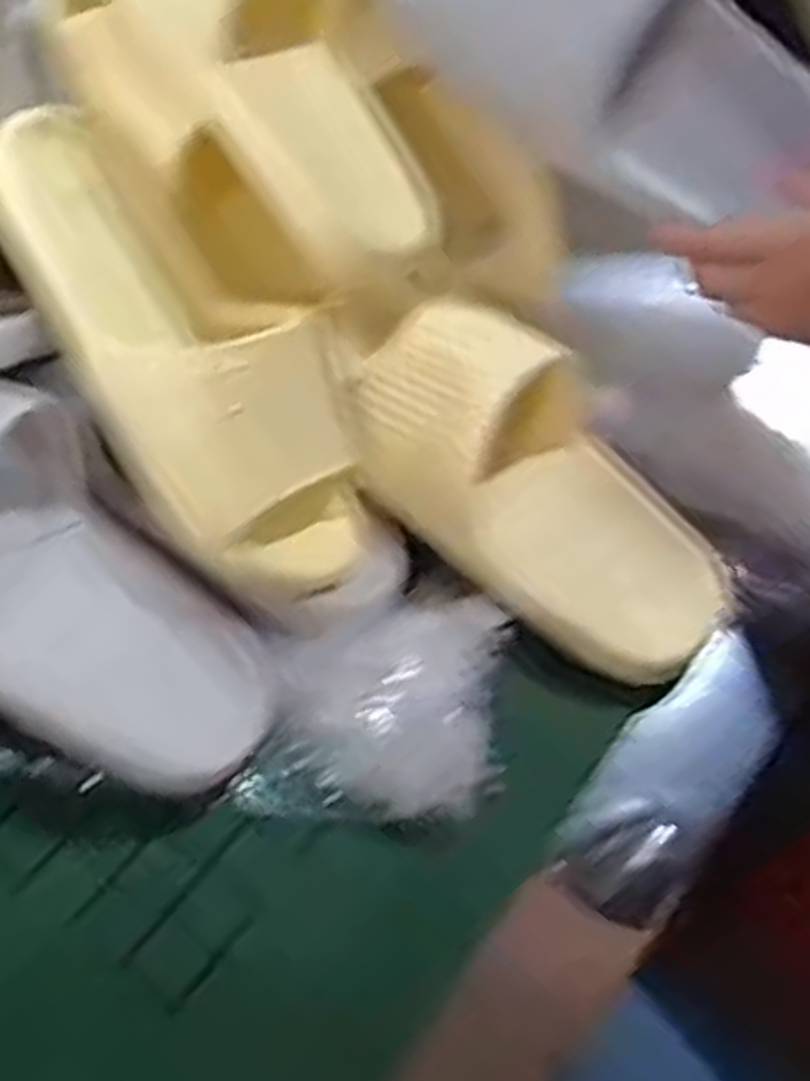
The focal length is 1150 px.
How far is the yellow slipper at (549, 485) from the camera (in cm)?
56.4
